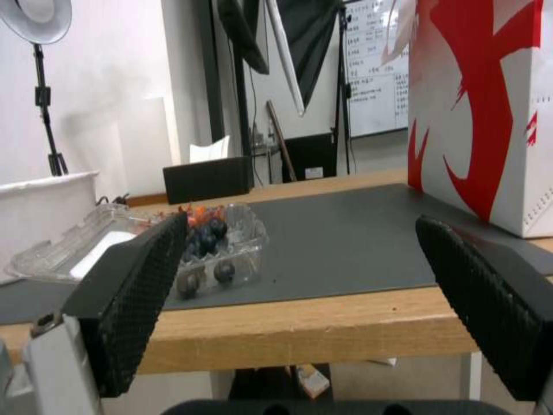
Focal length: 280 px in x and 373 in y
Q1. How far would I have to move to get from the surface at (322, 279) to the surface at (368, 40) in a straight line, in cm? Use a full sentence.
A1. The 3D distance between the surface at (322, 279) and the surface at (368, 40) comes to 256.6 cm.

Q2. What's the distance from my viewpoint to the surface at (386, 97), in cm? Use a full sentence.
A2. The depth of the surface at (386, 97) is 246.2 cm.

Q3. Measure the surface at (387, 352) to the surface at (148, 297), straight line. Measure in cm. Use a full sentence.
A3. Measured in 3D, the distance from the surface at (387, 352) to the surface at (148, 297) is 12.6 cm.

